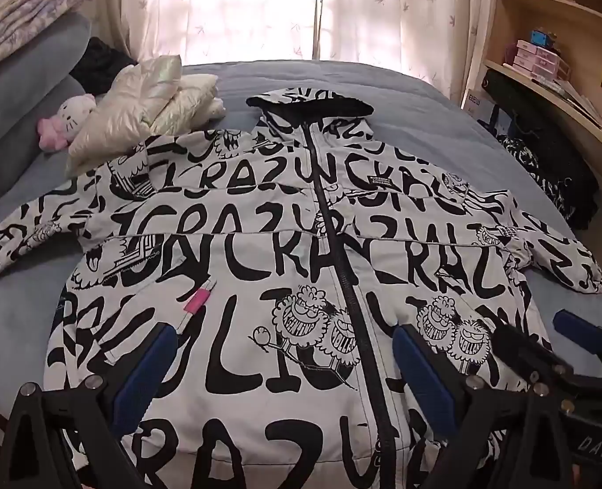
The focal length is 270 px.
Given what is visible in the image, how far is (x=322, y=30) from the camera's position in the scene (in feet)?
3.986

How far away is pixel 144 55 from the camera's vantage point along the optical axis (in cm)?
122.4

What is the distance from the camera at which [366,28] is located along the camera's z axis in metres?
1.163

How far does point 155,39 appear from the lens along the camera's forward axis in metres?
1.169

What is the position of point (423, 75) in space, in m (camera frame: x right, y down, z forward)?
(0.737, -1.005, 1.270)

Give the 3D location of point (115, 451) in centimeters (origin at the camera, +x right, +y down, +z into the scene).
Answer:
(-4.3, 4.9, 3.8)

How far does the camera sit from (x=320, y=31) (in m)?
1.221

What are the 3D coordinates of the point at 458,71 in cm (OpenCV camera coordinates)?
(94.9, -102.7, 116.7)

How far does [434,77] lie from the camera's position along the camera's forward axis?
125.2cm

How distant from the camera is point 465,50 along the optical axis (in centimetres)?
105.3

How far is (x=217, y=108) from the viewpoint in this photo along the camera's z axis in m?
0.552

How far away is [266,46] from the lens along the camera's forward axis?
130.9cm
